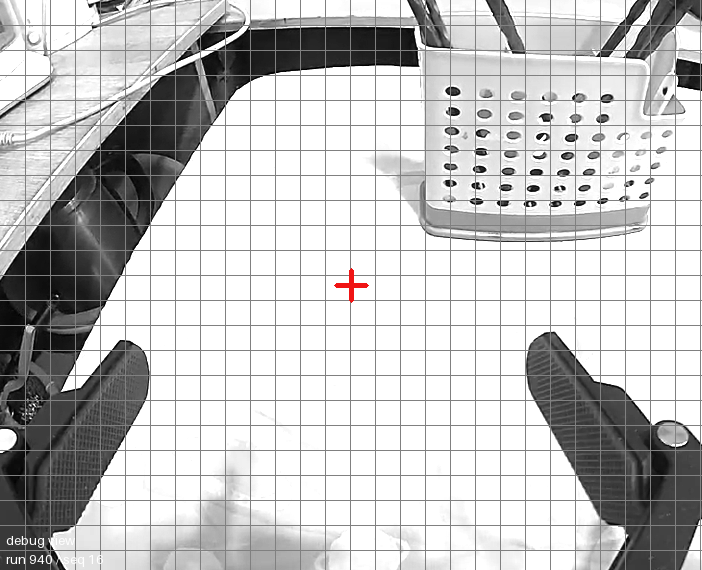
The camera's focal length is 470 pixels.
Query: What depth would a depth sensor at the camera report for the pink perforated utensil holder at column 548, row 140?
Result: The camera is 26 centimetres from the pink perforated utensil holder at column 548, row 140.
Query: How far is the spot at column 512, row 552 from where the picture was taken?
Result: The depth is 20 centimetres.
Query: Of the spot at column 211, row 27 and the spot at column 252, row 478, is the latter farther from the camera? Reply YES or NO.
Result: NO
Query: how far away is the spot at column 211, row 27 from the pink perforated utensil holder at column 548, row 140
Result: Best guess: 50 centimetres.
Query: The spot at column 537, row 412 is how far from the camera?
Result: That's 25 centimetres.
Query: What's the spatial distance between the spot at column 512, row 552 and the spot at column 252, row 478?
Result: About 15 centimetres.
